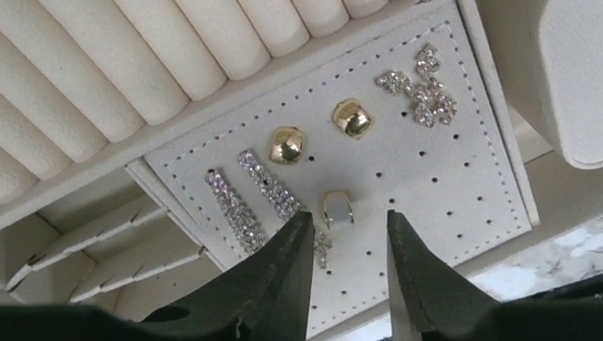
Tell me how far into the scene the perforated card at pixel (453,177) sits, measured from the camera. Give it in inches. Depth: 6.3 in.
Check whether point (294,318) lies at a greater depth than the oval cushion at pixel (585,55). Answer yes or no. No
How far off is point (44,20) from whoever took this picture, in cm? I'd say 13.1 cm.
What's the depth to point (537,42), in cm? Estimated at 12.6 cm.
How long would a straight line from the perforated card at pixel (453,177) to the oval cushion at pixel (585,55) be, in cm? Just about 5.7 cm.
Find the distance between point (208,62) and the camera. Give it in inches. Point (208,62) sits about 5.5 in away.
